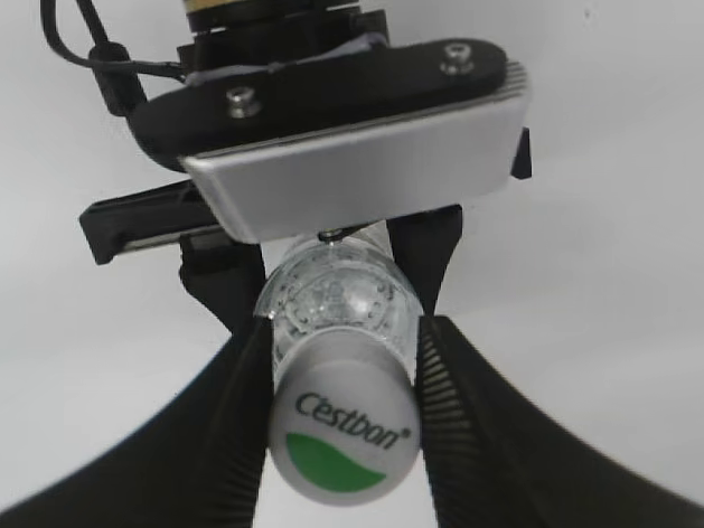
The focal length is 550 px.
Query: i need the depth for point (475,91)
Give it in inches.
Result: Roughly 4.2 inches.
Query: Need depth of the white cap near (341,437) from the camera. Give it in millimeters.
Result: That's 108 millimeters.
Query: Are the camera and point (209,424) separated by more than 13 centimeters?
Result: no
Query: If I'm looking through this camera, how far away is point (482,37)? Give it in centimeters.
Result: Around 26.5 centimeters.
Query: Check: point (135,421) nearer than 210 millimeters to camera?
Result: no
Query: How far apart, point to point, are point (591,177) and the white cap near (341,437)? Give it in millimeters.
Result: I'd say 219 millimeters.
